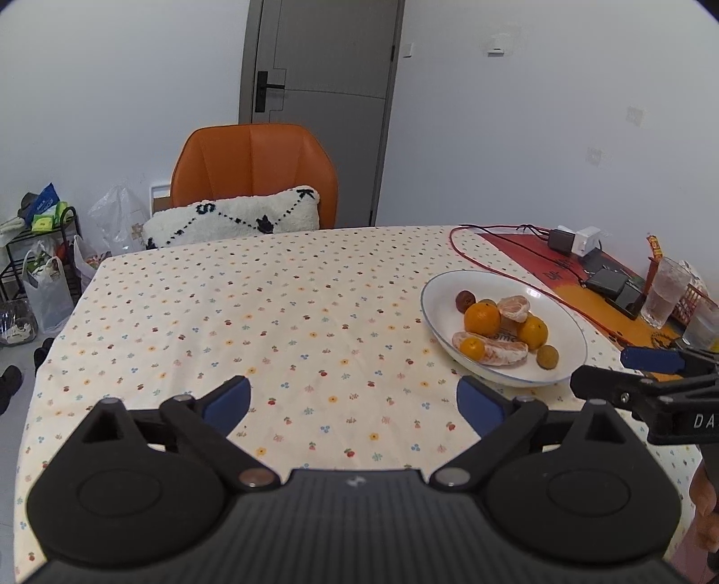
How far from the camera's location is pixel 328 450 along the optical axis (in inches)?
9.39

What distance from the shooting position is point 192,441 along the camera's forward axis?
69 millimetres

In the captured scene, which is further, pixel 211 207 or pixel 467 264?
pixel 211 207

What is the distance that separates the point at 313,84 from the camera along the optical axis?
62.58 inches

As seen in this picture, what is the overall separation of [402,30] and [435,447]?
2175 mm

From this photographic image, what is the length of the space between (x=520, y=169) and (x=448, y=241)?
2.363 ft

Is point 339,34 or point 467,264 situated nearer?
point 467,264

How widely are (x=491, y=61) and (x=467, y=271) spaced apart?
1195mm

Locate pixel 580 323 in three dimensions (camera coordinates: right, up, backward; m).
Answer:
(0.345, -0.036, -0.426)

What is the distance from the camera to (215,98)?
1435 millimetres

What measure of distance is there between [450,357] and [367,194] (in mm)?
1934

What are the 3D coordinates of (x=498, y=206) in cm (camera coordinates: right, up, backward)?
(57.1, 37.3, -121.1)

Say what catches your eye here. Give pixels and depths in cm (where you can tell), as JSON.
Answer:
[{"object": "orange chair", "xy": [254, 175], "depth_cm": 91.6}, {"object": "floral tablecloth", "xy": [270, 315], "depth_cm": 37.3}, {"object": "white plate", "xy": [564, 324], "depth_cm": 36.7}, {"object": "small brownish fruit", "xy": [547, 357], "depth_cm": 32.5}, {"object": "glass", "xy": [665, 292]}]

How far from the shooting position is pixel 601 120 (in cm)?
69.8

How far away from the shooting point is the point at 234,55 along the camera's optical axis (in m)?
1.333

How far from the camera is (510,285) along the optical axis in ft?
1.408

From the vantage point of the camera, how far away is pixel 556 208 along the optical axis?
95.6 centimetres

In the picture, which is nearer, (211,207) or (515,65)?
(211,207)
